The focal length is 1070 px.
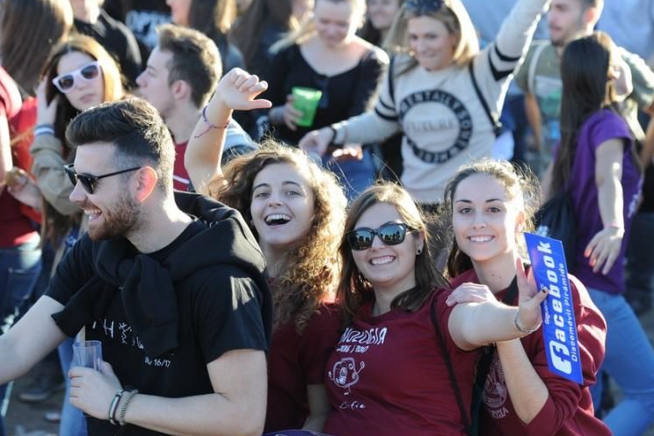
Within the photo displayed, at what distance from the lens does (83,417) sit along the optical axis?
409cm

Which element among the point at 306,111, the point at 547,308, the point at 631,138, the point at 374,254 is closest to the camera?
the point at 547,308

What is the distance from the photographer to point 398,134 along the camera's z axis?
579cm

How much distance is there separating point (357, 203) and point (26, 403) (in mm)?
3146

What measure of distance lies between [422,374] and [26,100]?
8.60 feet

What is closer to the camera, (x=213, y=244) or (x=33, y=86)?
(x=213, y=244)

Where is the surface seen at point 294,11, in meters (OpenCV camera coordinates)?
(-0.19, -1.22, 6.38)

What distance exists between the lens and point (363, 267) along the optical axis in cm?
338

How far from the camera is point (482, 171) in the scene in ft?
11.3

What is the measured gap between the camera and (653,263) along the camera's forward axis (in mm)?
6912

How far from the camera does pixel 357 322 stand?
3.36 meters

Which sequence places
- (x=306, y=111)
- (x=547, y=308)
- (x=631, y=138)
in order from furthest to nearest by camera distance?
(x=306, y=111) > (x=631, y=138) > (x=547, y=308)

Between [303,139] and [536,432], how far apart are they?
2421mm

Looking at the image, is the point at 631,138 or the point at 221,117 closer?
the point at 221,117

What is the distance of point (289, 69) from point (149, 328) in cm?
331

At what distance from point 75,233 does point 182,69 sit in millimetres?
831

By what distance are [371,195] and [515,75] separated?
277cm

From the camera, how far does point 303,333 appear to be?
3390 mm

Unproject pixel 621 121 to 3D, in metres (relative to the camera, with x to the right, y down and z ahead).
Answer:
(1.23, -0.40, 4.43)

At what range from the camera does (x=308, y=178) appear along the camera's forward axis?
12.0 feet

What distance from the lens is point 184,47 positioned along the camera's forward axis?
14.4 ft

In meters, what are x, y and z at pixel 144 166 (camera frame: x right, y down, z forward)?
(-0.48, -0.14, 2.86)
